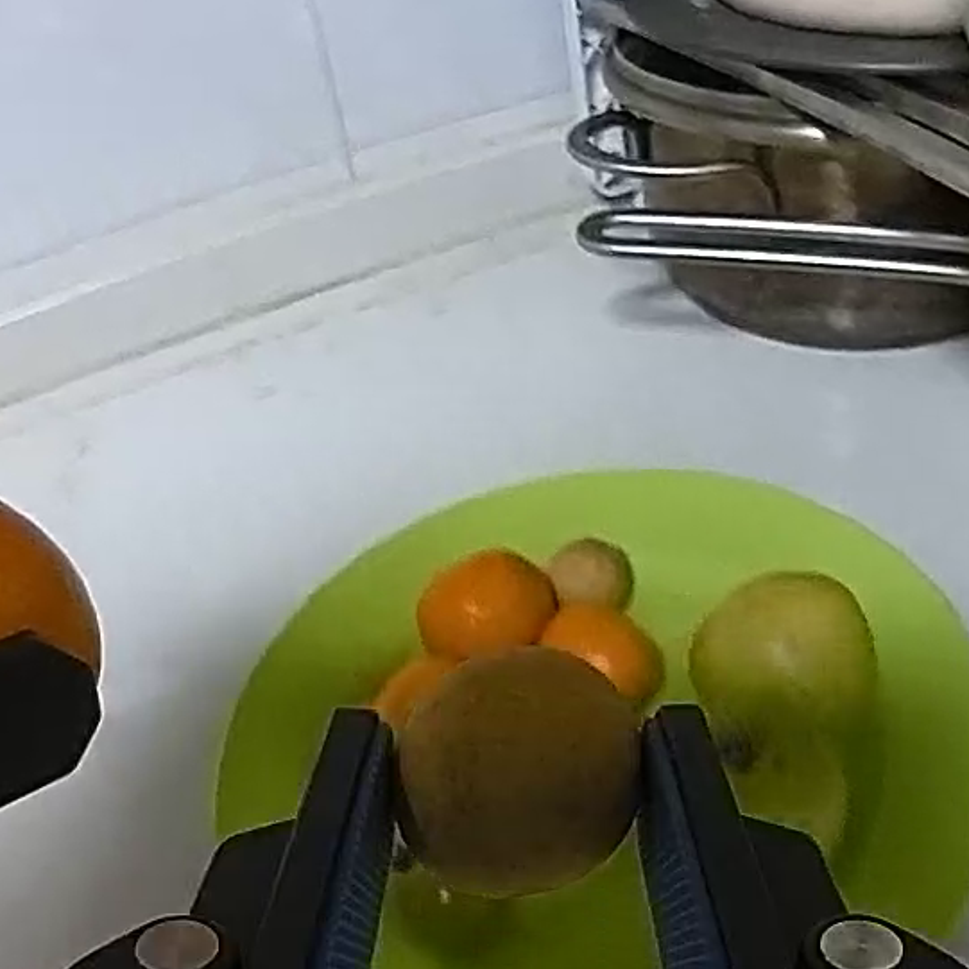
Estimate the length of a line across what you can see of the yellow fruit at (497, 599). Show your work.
True span ≈ 4.1 cm
Endpoints: (415, 618), (551, 587)
Span in the image = √((551 - 415)² + (618 - 587)²) = 139 px
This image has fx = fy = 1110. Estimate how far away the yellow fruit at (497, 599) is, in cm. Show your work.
Depth = focal length × true span / span in the image = 1110 × 4.1 / 139 = 32.7 cm
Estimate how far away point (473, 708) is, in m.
0.111
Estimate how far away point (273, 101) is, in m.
0.509
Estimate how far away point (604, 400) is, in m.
0.447
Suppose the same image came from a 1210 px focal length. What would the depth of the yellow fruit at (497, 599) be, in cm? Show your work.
Depth = focal length × true span / span in the image = 1210 × 4.1 / 139 = 35.7 cm
